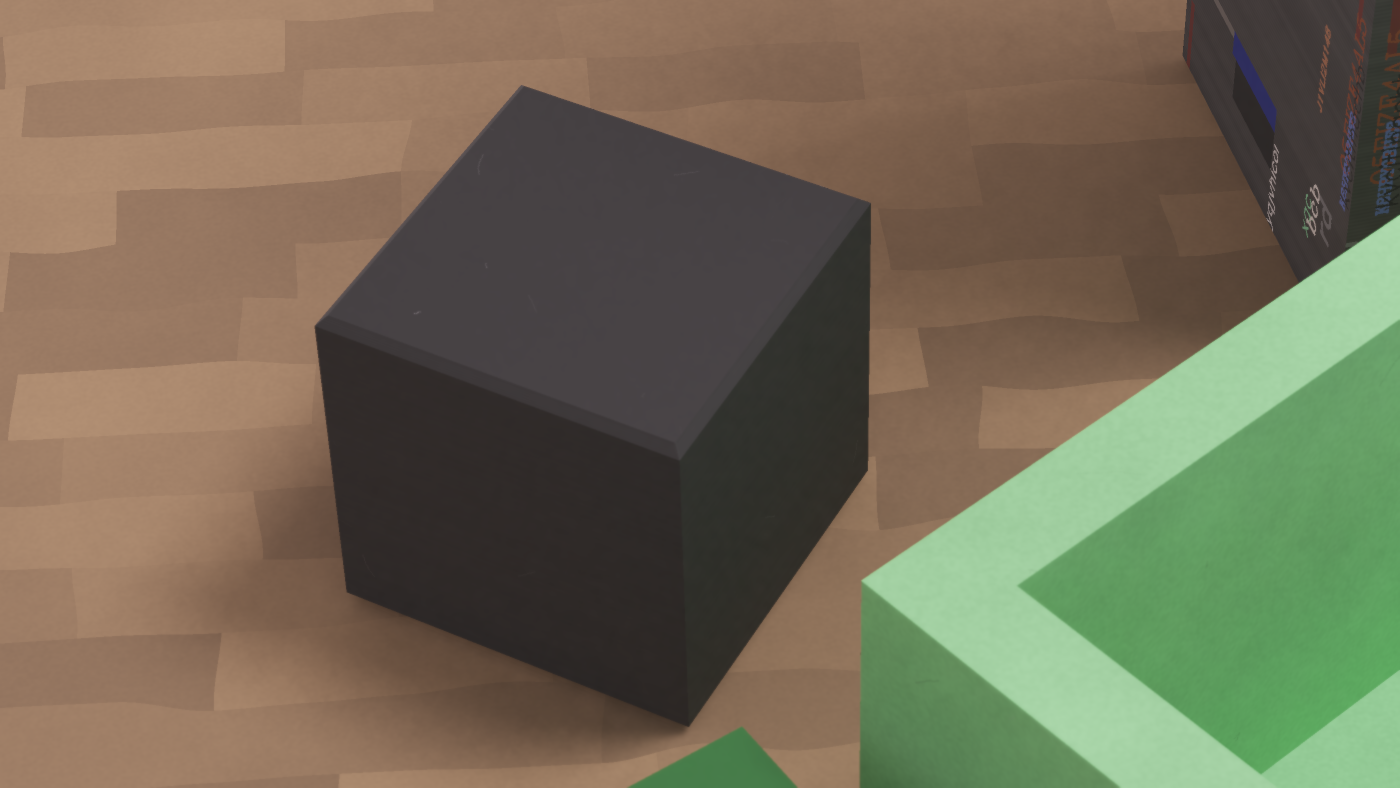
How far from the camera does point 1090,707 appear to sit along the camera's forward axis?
1.477 ft

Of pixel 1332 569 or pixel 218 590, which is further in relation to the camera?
pixel 218 590

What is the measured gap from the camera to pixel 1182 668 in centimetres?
50.4

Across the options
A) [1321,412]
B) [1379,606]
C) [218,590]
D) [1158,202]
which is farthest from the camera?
[1158,202]

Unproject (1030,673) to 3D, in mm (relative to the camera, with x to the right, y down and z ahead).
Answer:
(37, 31, 454)

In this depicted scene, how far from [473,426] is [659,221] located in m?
0.038

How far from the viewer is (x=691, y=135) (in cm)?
63.3

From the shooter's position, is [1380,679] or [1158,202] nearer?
[1380,679]

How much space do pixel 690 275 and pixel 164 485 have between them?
94 mm

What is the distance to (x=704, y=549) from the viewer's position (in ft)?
1.735

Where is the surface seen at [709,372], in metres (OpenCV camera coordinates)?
(0.001, -0.003, 0.519)

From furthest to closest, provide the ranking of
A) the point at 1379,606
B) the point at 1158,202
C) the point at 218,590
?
the point at 1158,202 → the point at 218,590 → the point at 1379,606

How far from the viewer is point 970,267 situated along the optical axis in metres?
0.611

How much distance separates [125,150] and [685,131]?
8.7 cm

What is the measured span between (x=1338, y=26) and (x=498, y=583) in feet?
0.459

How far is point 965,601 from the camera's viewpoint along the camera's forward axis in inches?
18.18

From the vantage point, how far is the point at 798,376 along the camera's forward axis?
0.540 meters

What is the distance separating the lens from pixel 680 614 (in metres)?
0.531

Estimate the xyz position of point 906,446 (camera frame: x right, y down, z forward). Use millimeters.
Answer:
(30, 7, 584)

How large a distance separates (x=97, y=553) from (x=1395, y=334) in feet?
0.617

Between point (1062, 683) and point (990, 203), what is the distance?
17.9cm

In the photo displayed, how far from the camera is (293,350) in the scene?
601 mm

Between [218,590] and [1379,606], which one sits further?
[218,590]
